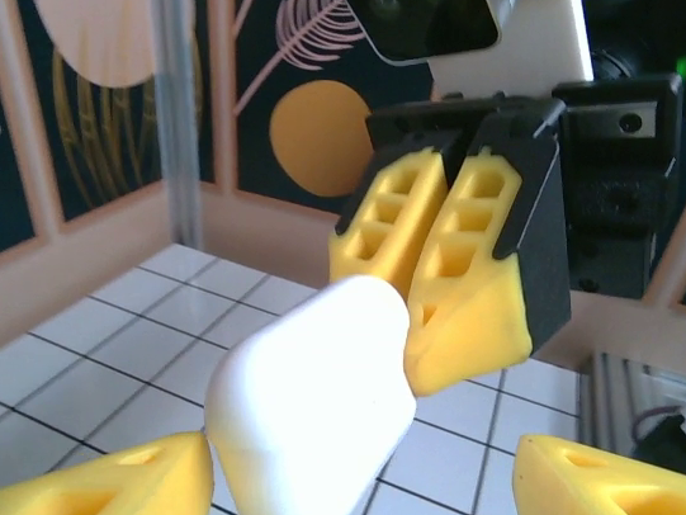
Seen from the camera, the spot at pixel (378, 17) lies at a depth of 15.0 cm.
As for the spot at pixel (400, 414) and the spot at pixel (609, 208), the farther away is the spot at pixel (609, 208).
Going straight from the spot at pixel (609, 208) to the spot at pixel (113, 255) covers 78.6 cm.
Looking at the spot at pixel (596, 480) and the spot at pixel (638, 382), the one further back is the spot at pixel (638, 382).
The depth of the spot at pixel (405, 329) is 11.8 cm.
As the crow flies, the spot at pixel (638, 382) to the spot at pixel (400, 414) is 71.9 cm.
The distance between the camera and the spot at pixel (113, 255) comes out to 80.1 cm.
